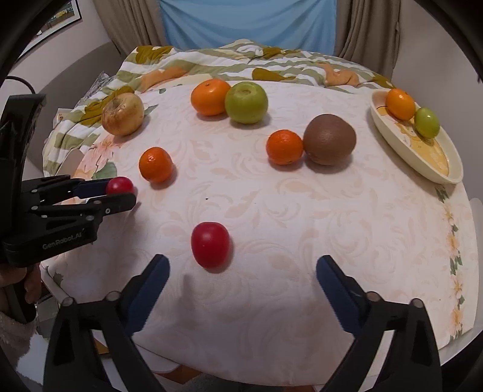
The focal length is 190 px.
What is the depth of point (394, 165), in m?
0.168
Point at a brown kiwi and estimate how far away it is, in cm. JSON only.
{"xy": [329, 139], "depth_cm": 14.7}
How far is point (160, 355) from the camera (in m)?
0.104
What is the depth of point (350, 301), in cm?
6.7
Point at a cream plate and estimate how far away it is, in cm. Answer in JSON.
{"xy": [386, 124], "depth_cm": 15.6}
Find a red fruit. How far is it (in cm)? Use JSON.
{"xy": [210, 237], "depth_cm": 12.7}
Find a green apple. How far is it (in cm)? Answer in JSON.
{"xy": [245, 101], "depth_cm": 18.0}
